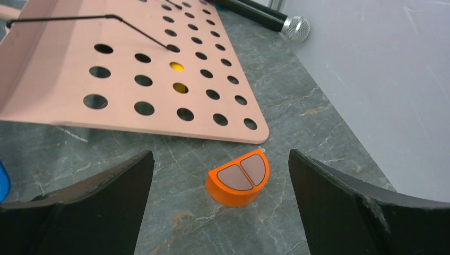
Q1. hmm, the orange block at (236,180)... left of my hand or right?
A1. To bring the tool in line with the orange block at (236,180), nudge it right.

